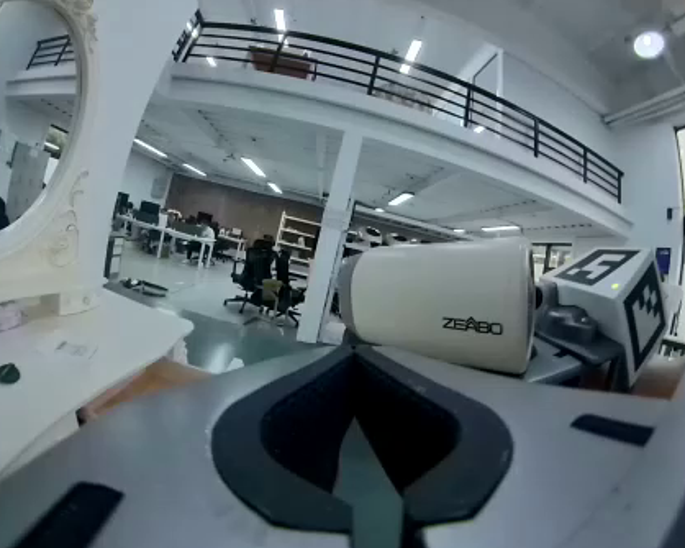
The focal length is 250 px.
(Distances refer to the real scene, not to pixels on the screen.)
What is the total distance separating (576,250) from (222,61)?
7200 millimetres

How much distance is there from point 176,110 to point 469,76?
5053mm

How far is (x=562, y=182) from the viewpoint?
2781mm

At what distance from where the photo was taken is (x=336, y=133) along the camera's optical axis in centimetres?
259.5

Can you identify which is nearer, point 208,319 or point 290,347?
point 290,347

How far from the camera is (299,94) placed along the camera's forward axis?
2.264m

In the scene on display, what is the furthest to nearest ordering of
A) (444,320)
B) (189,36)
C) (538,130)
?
(538,130)
(189,36)
(444,320)

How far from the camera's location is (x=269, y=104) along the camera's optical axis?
2.308 m

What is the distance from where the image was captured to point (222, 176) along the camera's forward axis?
15.061 feet

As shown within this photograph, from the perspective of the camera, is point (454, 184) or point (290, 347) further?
point (454, 184)

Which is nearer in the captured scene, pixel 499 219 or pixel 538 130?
pixel 538 130

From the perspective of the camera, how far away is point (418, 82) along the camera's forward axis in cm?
265.9

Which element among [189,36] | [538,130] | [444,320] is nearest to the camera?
[444,320]

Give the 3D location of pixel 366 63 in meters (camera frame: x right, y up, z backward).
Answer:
(0.305, 2.705, -2.481)

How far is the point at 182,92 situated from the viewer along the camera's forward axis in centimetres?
217.9

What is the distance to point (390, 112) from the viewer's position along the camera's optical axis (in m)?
2.392

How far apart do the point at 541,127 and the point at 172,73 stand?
17.392 ft

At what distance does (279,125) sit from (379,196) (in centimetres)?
245.9

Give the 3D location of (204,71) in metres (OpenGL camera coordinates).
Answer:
(-1.687, 2.322, -2.098)

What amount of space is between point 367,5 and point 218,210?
4663mm

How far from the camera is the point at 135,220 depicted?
3.742m

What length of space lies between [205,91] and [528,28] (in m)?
4.296

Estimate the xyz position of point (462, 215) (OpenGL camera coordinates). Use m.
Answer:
(2.544, 1.168, -4.780)
